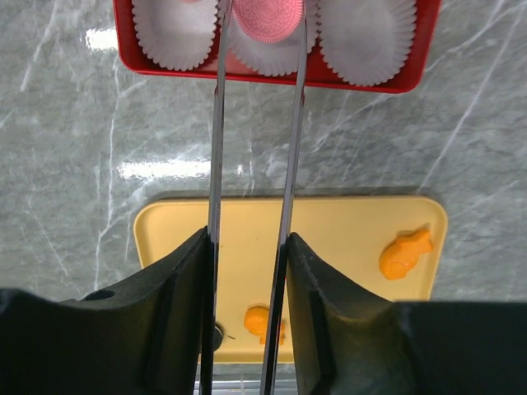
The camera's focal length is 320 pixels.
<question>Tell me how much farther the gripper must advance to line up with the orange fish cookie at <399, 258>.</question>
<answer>79 millimeters.</answer>
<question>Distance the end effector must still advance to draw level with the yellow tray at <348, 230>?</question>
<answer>103 millimeters.</answer>
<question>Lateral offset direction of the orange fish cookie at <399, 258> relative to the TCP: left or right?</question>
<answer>Right.</answer>
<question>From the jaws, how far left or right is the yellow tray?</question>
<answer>Right: 92 millimeters.</answer>
